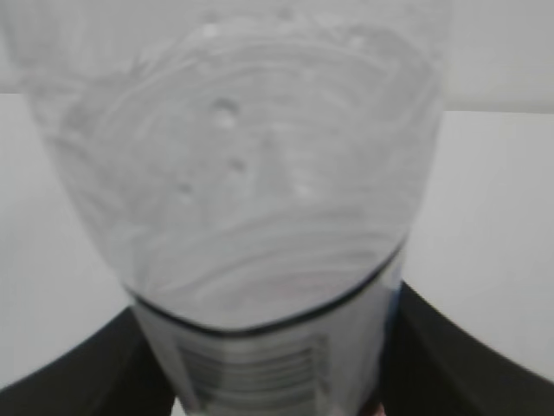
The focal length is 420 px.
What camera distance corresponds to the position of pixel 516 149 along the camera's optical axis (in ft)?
1.160

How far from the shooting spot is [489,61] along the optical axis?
37.4 cm

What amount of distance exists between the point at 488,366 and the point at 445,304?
194 millimetres

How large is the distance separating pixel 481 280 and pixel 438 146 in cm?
14.7

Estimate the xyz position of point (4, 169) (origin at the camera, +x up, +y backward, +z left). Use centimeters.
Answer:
(2.3, -42.6, 27.3)

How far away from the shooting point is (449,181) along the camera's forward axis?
0.332 meters

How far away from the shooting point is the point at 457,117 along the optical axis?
40.4cm

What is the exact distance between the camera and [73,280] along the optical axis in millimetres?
297

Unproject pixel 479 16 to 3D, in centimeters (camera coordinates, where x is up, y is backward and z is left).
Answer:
(14.5, -35.3, -16.5)

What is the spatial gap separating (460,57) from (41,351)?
39.0 cm

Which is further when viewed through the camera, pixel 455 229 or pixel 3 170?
pixel 3 170

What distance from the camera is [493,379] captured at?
65 mm

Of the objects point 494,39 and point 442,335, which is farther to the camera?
point 494,39

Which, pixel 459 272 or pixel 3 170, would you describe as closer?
pixel 459 272

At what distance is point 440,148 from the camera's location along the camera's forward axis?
1.209ft

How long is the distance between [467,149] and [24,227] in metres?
0.374

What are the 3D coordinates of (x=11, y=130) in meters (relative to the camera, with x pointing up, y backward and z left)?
(0.071, -0.494, 0.308)

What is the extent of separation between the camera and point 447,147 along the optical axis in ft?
1.205

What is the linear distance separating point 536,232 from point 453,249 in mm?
56

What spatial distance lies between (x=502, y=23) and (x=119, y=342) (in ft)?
1.258

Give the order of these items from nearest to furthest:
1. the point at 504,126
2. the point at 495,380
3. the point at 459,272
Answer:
the point at 495,380 < the point at 459,272 < the point at 504,126

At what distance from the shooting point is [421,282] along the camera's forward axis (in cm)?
26.2

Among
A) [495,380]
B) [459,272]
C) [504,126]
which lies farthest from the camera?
[504,126]
